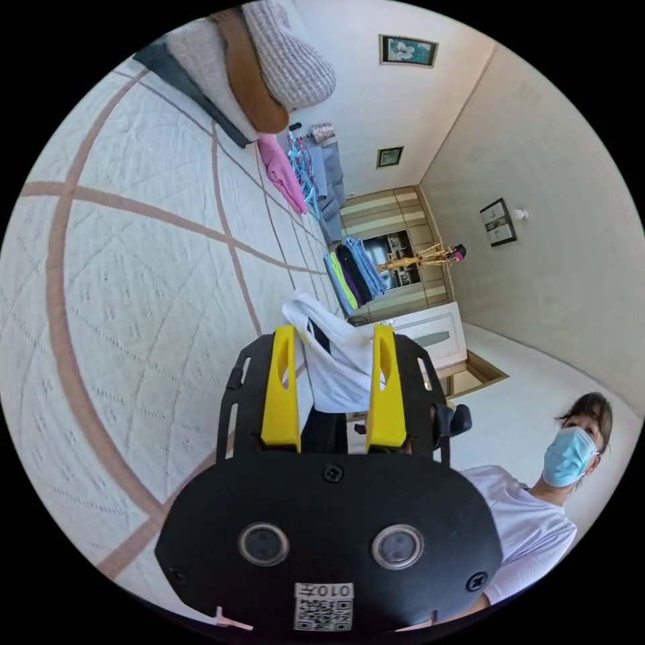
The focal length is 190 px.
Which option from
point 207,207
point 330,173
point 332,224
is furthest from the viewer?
point 332,224

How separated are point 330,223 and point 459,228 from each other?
2.446 metres

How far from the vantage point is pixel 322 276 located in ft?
2.538

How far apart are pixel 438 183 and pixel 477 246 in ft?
5.095

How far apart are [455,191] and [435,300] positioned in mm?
2337

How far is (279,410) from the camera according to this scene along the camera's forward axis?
0.233ft

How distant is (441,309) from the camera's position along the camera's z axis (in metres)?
2.338

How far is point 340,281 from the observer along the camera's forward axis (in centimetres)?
102.3

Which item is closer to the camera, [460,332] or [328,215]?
[460,332]

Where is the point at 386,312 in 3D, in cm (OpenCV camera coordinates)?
(137.2, -35.8, 398.4)

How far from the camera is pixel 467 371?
253.8cm

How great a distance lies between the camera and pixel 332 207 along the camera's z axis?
304.3 centimetres

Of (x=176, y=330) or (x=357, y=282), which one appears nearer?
(x=176, y=330)

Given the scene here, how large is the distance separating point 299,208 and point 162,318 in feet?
2.145

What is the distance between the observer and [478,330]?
2.792m

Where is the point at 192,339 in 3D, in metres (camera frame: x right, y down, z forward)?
(-0.097, 0.008, 0.119)

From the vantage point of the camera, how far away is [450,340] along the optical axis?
7.705ft

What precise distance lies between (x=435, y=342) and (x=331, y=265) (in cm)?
215.7

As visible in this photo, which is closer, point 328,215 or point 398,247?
point 328,215

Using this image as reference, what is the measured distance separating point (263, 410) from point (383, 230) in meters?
4.383

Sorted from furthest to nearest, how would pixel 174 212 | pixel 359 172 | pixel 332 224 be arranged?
pixel 332 224
pixel 359 172
pixel 174 212

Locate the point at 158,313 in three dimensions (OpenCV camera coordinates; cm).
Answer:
(-10.9, -1.0, 9.4)

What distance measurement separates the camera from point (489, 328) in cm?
249.0
